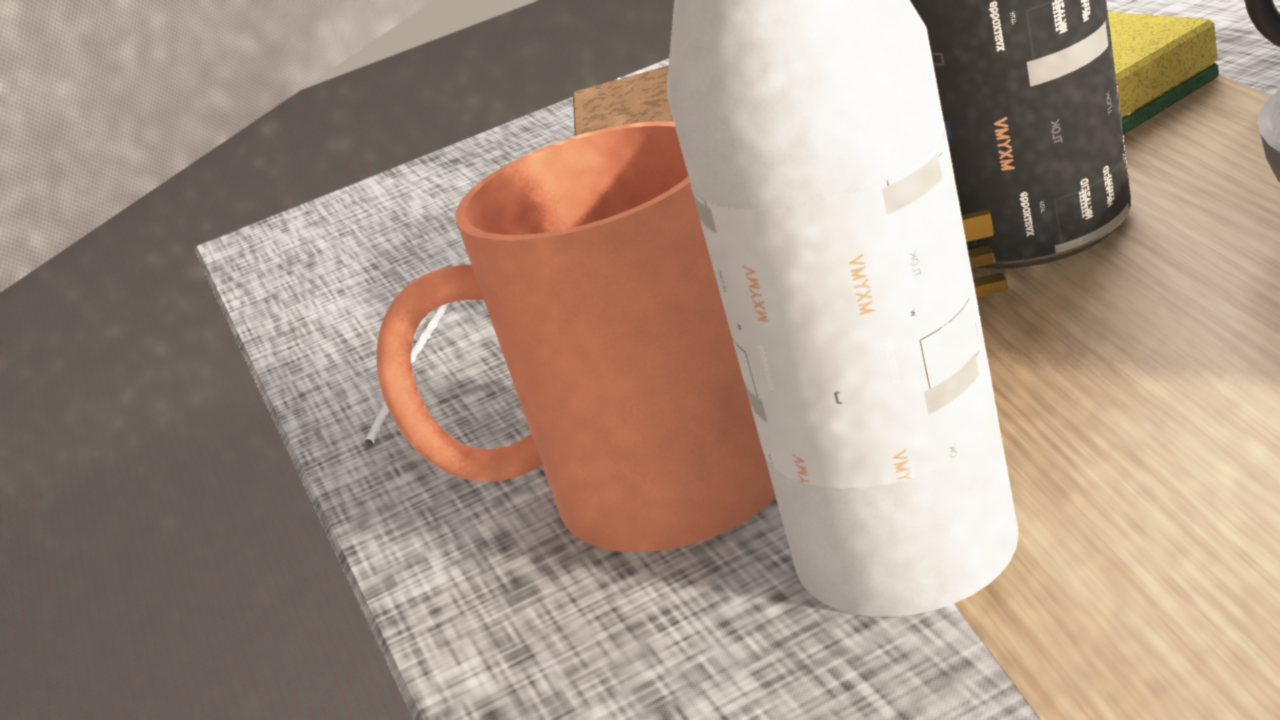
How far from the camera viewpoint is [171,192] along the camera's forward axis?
4209 millimetres

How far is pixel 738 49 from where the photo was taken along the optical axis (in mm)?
311

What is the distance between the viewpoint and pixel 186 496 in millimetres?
2537

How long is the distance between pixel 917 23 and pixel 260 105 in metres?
4.606

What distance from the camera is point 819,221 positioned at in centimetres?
32.2

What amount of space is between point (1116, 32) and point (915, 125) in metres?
0.342

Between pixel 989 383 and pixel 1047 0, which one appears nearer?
pixel 989 383

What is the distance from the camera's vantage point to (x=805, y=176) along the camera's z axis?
317 millimetres

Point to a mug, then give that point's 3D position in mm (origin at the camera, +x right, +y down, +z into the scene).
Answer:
[597, 343], at (-11, -4, 395)

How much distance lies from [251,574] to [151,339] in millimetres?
1154

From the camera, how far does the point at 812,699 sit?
1.165 ft

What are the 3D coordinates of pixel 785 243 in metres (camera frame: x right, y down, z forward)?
(0.032, -0.026, 0.327)

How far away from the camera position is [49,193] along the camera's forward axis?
13.008 ft

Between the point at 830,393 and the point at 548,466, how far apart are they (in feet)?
0.388

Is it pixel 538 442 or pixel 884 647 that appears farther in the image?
pixel 538 442

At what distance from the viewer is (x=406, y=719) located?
1847mm

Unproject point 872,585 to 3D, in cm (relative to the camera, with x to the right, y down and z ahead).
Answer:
(5.8, 5.6, 37.0)

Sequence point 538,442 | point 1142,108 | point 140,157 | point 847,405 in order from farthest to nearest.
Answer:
point 140,157
point 1142,108
point 538,442
point 847,405
